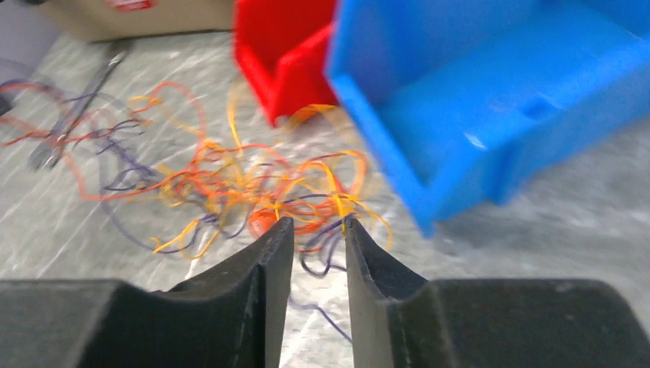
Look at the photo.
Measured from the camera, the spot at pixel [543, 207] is 22.9 centimeters away.
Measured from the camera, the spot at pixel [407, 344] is 4.1 centimeters away.
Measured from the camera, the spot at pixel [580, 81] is 14.2 centimeters away.
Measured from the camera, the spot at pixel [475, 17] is 27.2 centimeters away.
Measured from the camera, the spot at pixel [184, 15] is 42.3 centimeters away.
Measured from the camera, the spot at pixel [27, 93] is 55.1 centimeters away.
